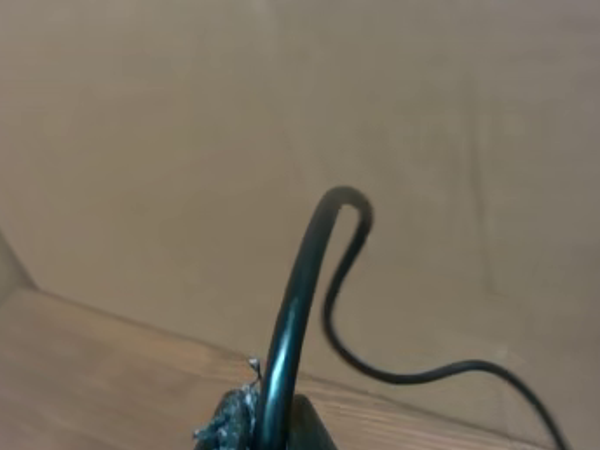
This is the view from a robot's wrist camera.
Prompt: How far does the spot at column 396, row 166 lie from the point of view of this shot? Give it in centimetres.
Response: approximately 41.6 centimetres

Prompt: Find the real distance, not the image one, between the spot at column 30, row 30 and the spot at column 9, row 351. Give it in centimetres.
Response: approximately 55.0 centimetres

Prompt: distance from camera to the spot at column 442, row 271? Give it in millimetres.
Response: approximately 459 millimetres

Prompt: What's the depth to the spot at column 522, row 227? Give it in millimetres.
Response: approximately 395 millimetres

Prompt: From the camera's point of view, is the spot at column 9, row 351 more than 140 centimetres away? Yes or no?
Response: no

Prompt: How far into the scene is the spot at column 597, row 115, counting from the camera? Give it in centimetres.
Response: approximately 32.1 centimetres

